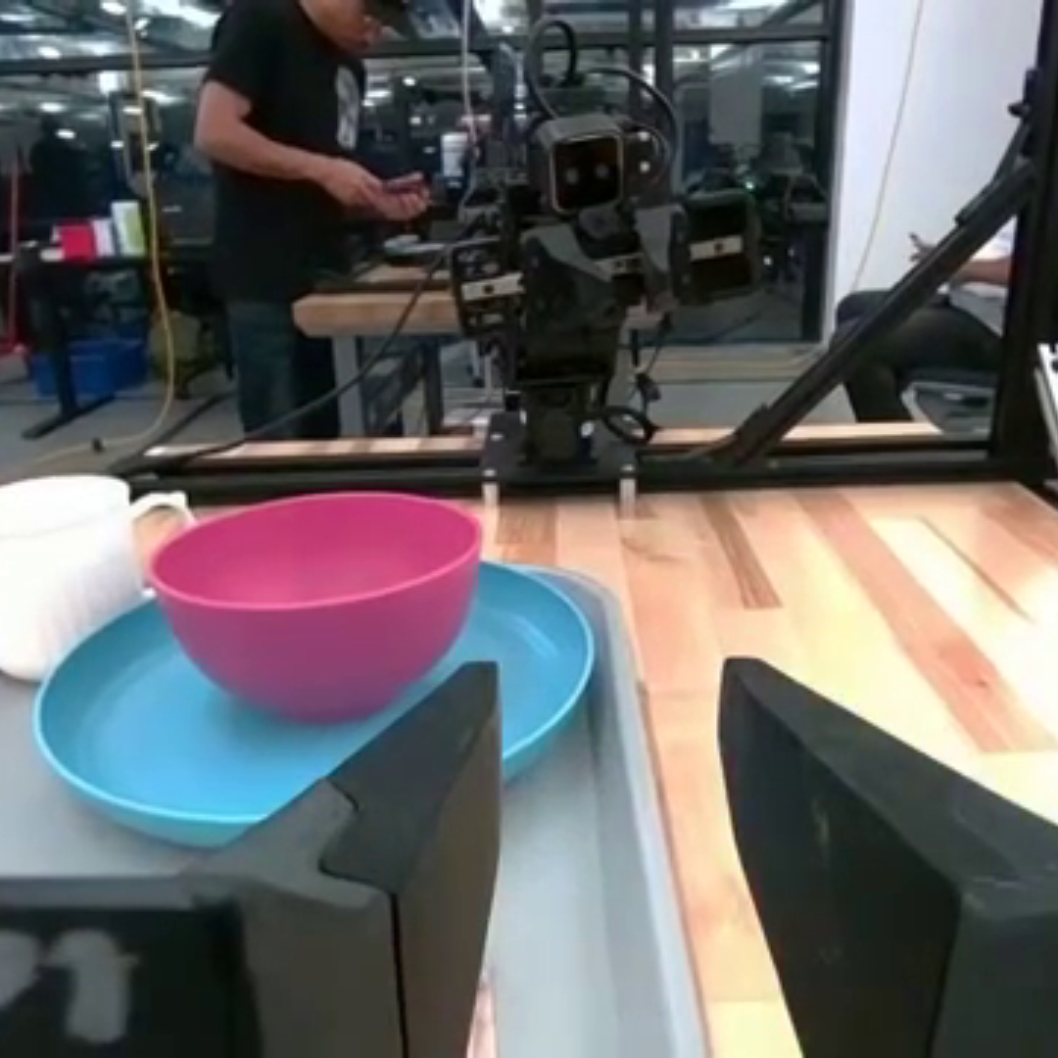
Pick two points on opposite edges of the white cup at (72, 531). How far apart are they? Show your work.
Real span ≈ 8.6 cm
Opposite edges: (57, 476), (99, 626)
Apparent span = √((99 − 57)² + (626 − 476)²) = 156 px
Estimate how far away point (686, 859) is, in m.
0.371
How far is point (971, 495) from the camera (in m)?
0.768
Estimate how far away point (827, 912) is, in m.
0.077
